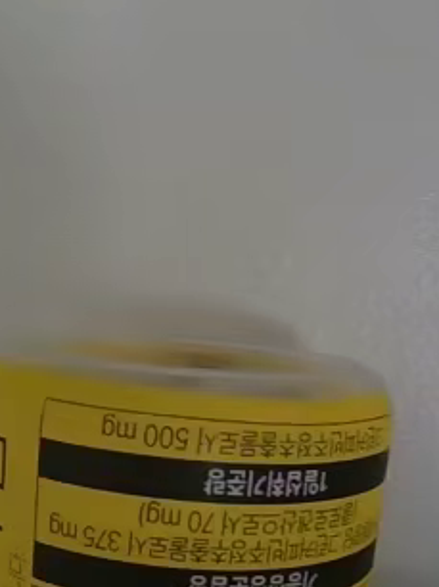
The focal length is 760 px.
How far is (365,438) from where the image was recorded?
0.10 meters

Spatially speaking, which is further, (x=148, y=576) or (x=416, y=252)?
(x=416, y=252)

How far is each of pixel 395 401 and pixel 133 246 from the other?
57 millimetres

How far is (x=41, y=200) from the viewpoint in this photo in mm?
145

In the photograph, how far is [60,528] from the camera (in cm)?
8.7

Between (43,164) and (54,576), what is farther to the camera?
(43,164)

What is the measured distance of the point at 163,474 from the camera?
0.09m

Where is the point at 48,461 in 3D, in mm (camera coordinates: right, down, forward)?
(-20, 20, 88)

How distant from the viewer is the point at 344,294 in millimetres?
142

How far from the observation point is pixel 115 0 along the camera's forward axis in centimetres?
14.6

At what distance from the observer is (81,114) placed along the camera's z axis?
0.15 meters

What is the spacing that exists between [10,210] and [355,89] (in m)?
0.07

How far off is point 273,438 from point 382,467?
0.92 inches

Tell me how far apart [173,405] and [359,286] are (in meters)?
0.07

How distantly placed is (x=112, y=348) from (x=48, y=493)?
56mm

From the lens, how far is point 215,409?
86 millimetres

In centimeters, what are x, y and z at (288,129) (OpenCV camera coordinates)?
(1.2, -2.9, 14.4)

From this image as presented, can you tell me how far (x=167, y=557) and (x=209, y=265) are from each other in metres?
0.07

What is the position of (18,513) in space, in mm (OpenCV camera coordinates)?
(-25, 27, 90)

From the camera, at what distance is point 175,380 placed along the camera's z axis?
8.9 centimetres
